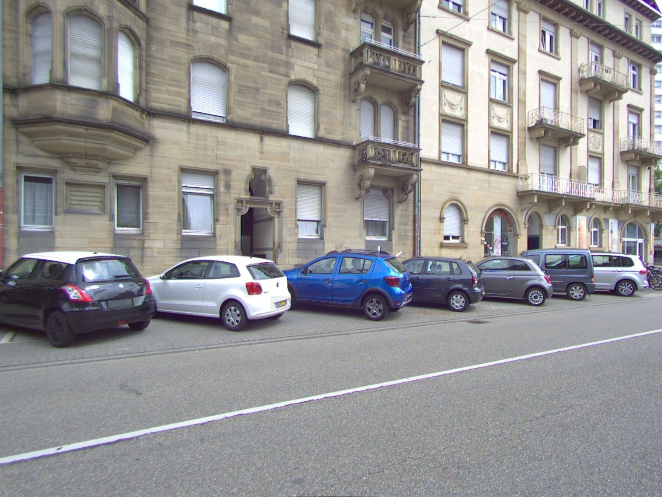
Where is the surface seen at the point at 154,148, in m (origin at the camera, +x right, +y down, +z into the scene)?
(-5.57, -3.02, 12.98)

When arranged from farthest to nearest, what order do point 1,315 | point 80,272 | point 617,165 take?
point 617,165, point 1,315, point 80,272

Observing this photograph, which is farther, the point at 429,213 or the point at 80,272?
the point at 429,213

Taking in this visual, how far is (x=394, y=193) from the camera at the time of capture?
702 inches

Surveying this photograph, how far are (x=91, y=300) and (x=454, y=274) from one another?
349 inches

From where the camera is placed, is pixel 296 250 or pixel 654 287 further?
pixel 654 287

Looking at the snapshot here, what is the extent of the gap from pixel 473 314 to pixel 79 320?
886 cm

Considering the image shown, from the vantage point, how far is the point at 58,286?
6860mm

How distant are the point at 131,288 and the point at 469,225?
1673 cm

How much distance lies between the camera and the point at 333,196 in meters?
16.3

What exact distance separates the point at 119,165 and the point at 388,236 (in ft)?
34.9

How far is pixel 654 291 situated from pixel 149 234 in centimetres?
1932

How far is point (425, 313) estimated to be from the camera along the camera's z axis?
10.6 meters

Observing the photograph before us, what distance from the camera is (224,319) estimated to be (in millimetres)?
8442

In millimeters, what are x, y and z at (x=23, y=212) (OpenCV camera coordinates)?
(-8679, -969, 11614)

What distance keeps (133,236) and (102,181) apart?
1794 millimetres

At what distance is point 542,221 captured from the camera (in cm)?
2325

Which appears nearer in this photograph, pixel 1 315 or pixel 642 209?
pixel 1 315

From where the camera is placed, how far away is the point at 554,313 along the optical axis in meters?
10.9

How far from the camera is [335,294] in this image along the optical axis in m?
10.3

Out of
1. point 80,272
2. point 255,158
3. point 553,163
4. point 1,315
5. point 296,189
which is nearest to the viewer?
point 80,272

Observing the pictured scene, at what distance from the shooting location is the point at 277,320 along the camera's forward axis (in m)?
9.20

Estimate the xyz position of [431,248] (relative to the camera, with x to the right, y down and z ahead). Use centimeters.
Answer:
(470, 1, 1897)
